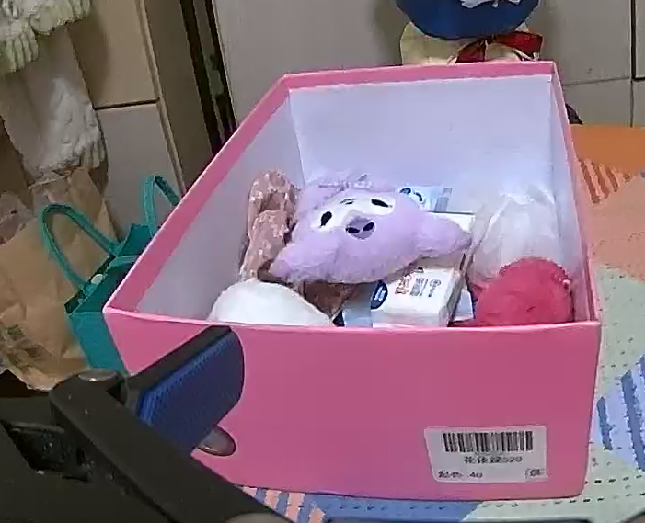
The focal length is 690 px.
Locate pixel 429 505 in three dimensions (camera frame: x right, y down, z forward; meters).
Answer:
(0.045, 0.115, 0.304)

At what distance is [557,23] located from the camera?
1.05 metres

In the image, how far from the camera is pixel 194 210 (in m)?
0.37

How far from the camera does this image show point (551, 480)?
0.28m

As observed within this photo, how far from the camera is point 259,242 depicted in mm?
419

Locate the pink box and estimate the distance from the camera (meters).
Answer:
(374, 405), 0.271 meters

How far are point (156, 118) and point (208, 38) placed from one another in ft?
0.61

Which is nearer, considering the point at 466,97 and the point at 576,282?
the point at 576,282

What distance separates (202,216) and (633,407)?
0.830 ft

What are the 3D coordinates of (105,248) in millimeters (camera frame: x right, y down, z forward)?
(-393, -15, 1200)

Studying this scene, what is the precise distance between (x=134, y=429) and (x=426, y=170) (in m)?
0.45

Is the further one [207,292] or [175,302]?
[207,292]

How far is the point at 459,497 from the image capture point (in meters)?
0.30

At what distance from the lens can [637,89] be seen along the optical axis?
110.3cm

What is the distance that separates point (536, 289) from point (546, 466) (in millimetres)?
107

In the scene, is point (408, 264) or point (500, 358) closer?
point (500, 358)

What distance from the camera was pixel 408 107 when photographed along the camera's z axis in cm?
49.2

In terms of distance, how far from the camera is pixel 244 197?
0.43 metres
